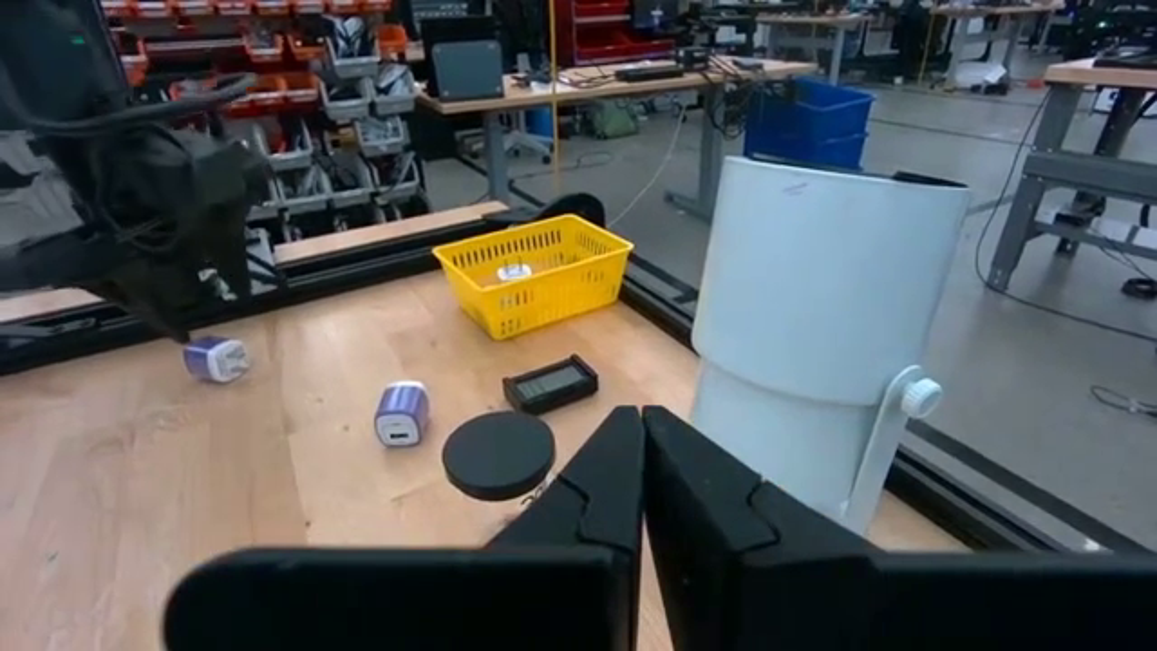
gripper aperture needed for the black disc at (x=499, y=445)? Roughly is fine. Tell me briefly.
The black disc at (x=499, y=445) is approximately 2 in in width.

